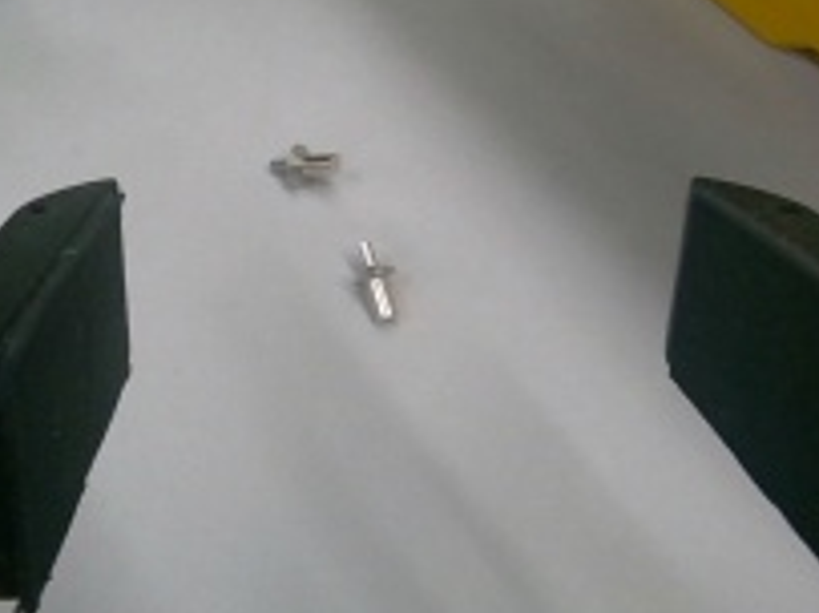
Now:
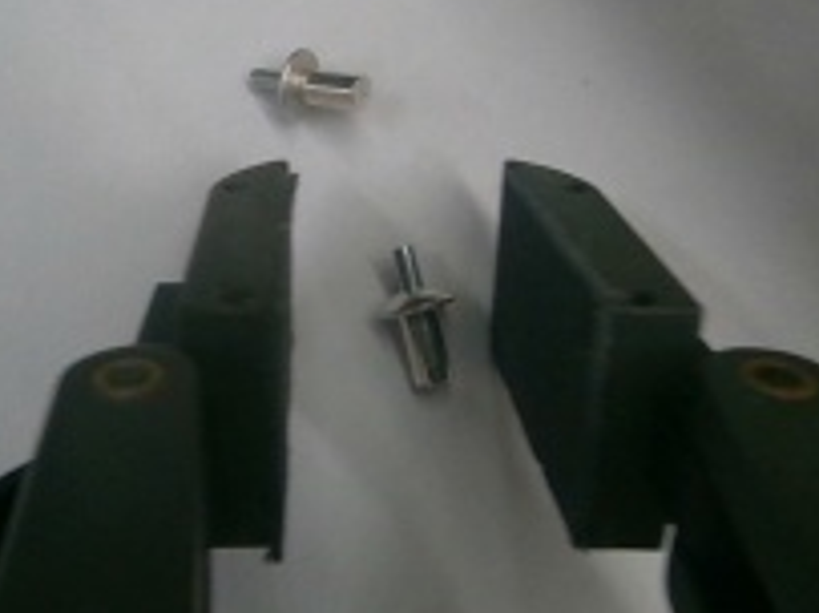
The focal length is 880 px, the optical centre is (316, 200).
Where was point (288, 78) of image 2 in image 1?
[291, 162]
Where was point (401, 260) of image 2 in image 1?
[361, 249]
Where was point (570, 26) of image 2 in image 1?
[455, 125]
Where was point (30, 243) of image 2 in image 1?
[145, 263]
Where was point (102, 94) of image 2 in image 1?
[183, 180]
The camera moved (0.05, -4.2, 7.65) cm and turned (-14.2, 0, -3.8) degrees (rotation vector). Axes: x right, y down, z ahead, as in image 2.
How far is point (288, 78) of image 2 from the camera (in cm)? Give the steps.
In image 1: (291, 162)
Lens distortion: small
Without the rotation = (291, 162) rotated by (14.2, 0, 3.8) degrees = (300, -65)
Shift in y = -65 - 78 = -143 px
Pixels from centre = -65 - 200 = -265 px
Depth = (focal length * move down - pixels from centre * move ahead) / shift = (880 * (-4.2) - (-265) * 7.65) / (-143) = (-3696 - (-2027.25)) / (-143) = -1668.75 / (-143) = 11.7 cm
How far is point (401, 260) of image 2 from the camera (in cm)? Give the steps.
In image 1: (361, 249)
Lens distortion: small
Without the rotation = (361, 249) rotated by (14.2, 0, 3.8) degrees = (366, 32)
Shift in y = 32 - 260 = -228 px
Pixels from centre = 32 - 200 = -168 px
Depth = (focal length * move down - pixels from centre * move ahead) / shift = (880 * (-4.2) - (-168) * 7.65) / (-228) = (-3696 - (-1285.2)) / (-228) = -2410.8 / (-228) = 10.6 cm
